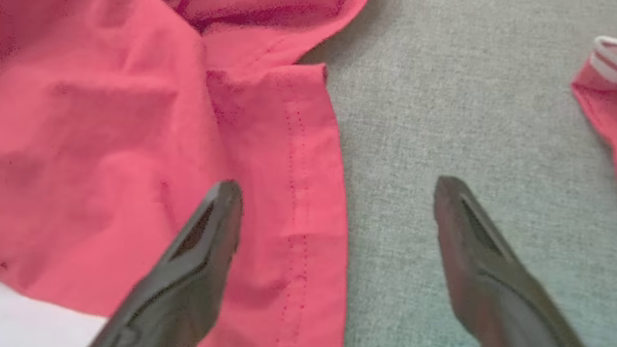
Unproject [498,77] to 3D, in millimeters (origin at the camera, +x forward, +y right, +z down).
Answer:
(190, 77, -39)

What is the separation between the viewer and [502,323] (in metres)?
0.07

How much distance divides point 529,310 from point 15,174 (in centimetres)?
15.2

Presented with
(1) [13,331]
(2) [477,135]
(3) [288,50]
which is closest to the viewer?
(1) [13,331]

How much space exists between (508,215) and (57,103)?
154mm

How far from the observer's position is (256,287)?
14.2 centimetres

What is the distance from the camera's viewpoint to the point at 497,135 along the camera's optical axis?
0.564 ft

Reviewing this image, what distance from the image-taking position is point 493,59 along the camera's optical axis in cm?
19.6

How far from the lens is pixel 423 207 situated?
0.16 metres

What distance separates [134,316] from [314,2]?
0.17m

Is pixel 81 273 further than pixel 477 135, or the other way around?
pixel 477 135

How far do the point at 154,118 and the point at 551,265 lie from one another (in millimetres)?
135

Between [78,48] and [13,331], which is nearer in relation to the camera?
[13,331]

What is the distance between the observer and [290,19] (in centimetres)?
21.1

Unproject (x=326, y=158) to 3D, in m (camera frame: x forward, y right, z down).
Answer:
(0.165, 0.006, -0.005)

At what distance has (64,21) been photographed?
7.10 inches

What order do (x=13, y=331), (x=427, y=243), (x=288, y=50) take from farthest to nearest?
(x=288, y=50)
(x=427, y=243)
(x=13, y=331)

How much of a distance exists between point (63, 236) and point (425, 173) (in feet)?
0.39

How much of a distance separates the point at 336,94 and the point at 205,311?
0.12m

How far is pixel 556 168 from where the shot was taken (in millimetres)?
161

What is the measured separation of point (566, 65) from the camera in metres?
0.19

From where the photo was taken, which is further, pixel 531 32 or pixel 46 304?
pixel 531 32

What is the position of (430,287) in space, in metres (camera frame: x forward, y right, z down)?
(0.142, 0.036, 0.034)
